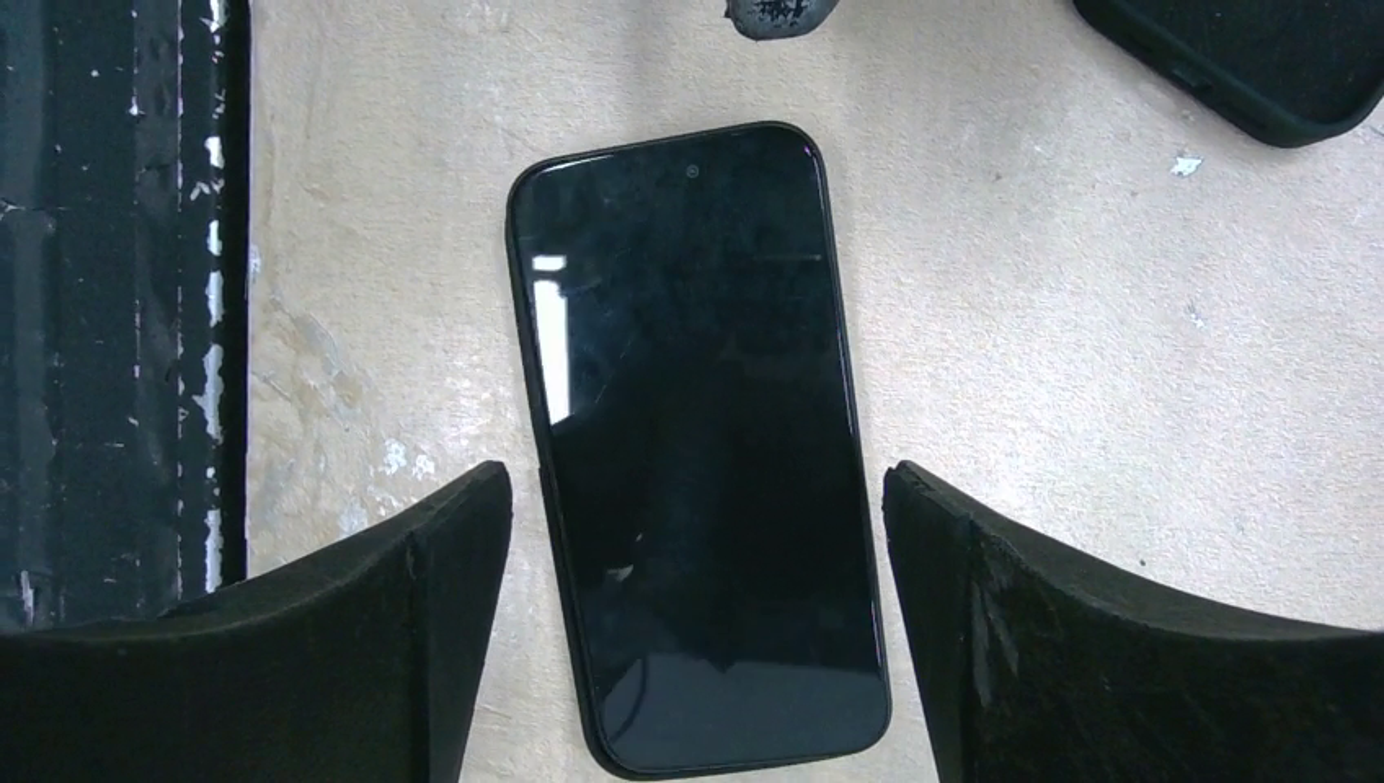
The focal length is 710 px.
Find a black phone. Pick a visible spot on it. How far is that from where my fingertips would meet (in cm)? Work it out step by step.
Where the fingertips would meet: pixel (697, 476), depth ≈ 15.0 cm
Black phone: pixel (665, 232), depth ≈ 16.7 cm
Forward = object depth - fingertip depth = 16.7 - 15.0 = 1.7 cm
Right of the fingertips ≈ -0.8 cm
Down from the fingertips ≈ -5.6 cm
Total distance = sqrt(forward^2 + right^2 + down^2) = sqrt(1.7^2 + (-0.8)^2 + (-5.6)^2) = 5.9 cm
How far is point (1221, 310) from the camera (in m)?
0.172
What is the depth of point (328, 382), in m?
0.180
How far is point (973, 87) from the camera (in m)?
0.169
